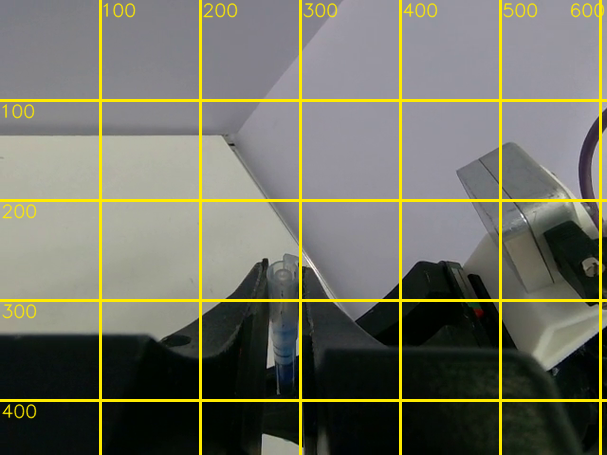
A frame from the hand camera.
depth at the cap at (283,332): 147 millimeters
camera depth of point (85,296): 466 millimeters
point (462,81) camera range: 644 millimeters
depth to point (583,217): 110 millimeters
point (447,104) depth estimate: 663 millimeters
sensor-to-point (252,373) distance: 90 millimeters
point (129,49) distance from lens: 529 millimeters
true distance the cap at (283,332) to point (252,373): 57 millimeters
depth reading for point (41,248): 462 millimeters
